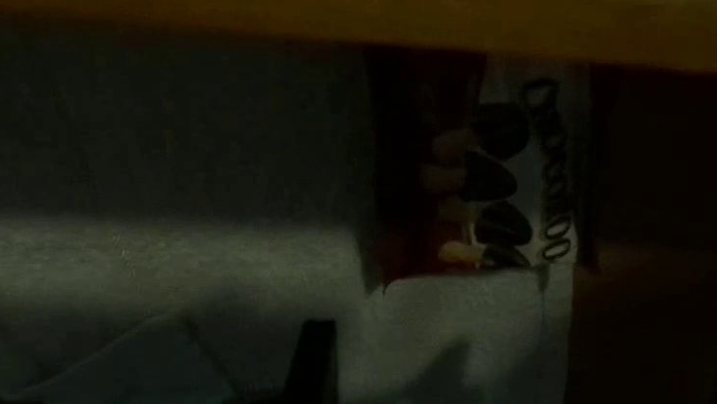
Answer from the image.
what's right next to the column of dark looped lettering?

A row of pictured dark-capped, mushroom-shaped pieces is next to the lettering.

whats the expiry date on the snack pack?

Can't tell, no expiry date is readable in this dark photo.

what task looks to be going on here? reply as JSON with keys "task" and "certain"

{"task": "possibly approaching or handling a packaged item, but too dark to confirm", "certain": false}

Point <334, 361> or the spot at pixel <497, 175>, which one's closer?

Point <334, 361> is nearer.

